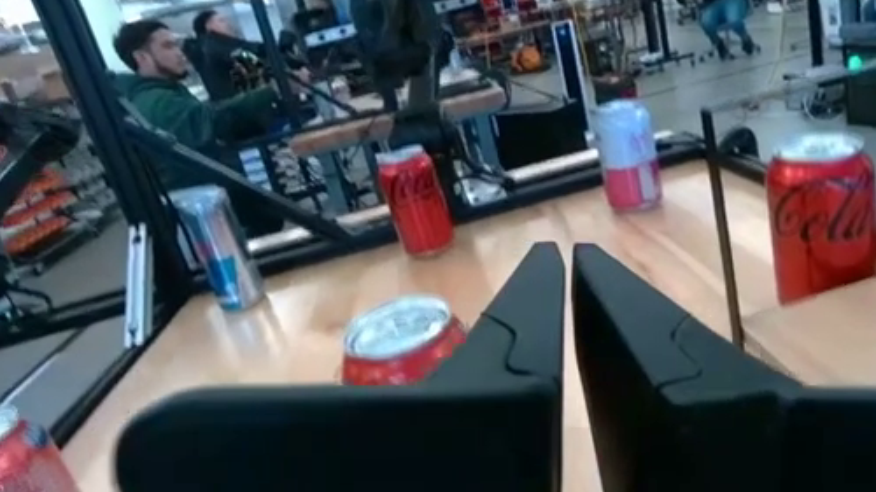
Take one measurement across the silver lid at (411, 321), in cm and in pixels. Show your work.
Physical span: about 5.0 cm
Edge pixels: (345, 346), (449, 308)
Apparent span = sqrt((449 - 345)^2 + (346 - 308)^2) = 111 px
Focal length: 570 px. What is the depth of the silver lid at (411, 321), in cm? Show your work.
Distance = focal length * physical span / apparent span = 570 * 5.0 / 111 = 25.7 cm
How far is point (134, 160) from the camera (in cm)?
67.8
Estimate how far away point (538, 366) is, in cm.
6.2
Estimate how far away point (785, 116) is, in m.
3.90
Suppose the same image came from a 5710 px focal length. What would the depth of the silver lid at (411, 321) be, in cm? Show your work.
Distance = focal length * physical span / apparent span = 5710 * 5.0 / 111 = 257.2 cm
